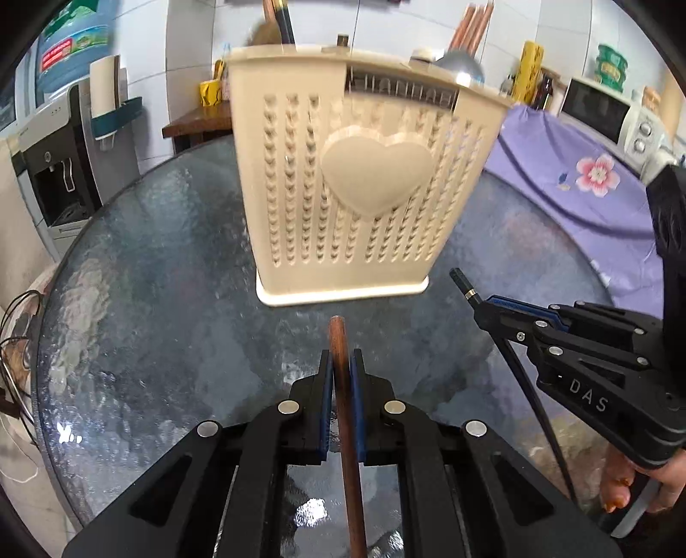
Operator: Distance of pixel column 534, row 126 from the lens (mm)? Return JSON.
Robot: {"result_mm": 652}
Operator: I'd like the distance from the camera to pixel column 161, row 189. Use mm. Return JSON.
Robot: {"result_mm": 281}
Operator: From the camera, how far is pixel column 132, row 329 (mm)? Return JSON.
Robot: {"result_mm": 150}
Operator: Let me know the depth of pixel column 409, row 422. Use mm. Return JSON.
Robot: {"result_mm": 71}
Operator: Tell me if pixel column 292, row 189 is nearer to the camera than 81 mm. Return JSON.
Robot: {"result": false}
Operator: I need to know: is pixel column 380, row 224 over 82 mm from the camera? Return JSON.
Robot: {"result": true}
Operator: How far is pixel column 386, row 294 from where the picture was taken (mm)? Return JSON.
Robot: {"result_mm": 196}
